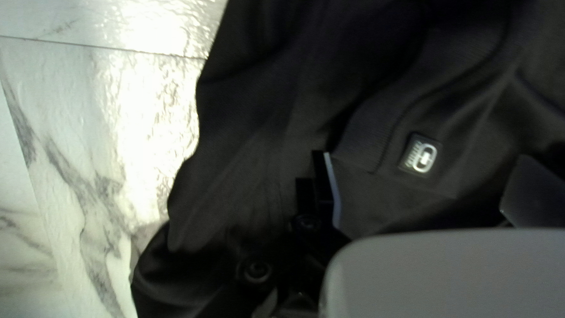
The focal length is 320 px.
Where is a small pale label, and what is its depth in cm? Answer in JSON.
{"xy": [421, 154], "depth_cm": 18.3}
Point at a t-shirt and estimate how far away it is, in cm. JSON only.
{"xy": [246, 142], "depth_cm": 18.5}
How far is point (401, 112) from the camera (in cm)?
16.8
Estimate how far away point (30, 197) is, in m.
0.211
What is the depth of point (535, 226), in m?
0.127
